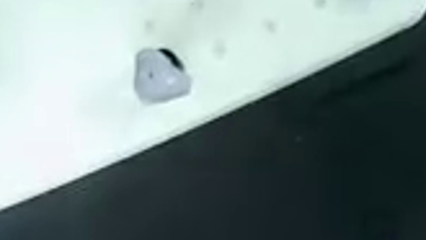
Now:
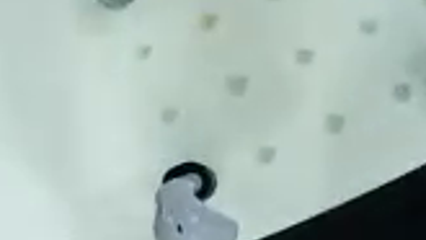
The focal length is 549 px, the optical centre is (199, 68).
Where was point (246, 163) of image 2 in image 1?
[205, 57]
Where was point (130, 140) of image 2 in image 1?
[122, 44]
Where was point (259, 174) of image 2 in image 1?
[215, 65]
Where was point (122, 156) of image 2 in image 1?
[116, 56]
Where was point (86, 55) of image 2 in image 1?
out of view
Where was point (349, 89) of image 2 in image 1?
[281, 1]
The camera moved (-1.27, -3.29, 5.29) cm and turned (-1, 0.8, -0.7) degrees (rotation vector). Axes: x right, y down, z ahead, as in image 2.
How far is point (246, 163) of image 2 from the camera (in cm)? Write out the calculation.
In image 1: (205, 57)
Lens distortion: small
Corrected for the turn = (205, 57) rotated by (1, -0.8, 0.7) degrees = (198, 47)
Parallax in y = 47 - 163 = -116 px
Pixels from centre = 47 - 68 = -21 px
Depth = (focal length * move down - pixels from centre * move ahead) / parallax = (549 * (-3.29) - (-21) * 5.29) / (-116) = (-1806.21 - (-111.09)) / (-116) = -1695.12 / (-116) = 14.6 cm
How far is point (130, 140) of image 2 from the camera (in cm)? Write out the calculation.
In image 1: (122, 44)
Lens distortion: small
Corrected for the turn = (122, 44) rotated by (1, -0.8, 0.7) degrees = (114, 33)
Parallax in y = 33 - 140 = -107 px
Pixels from centre = 33 - 68 = -35 px
Depth = (focal length * move down - pixels from centre * move ahead) / parallax = (549 * (-3.29) - (-35) * 5.29) / (-107) = (-1806.21 - (-185.15)) / (-107) = -1621.06 / (-107) = 15.2 cm
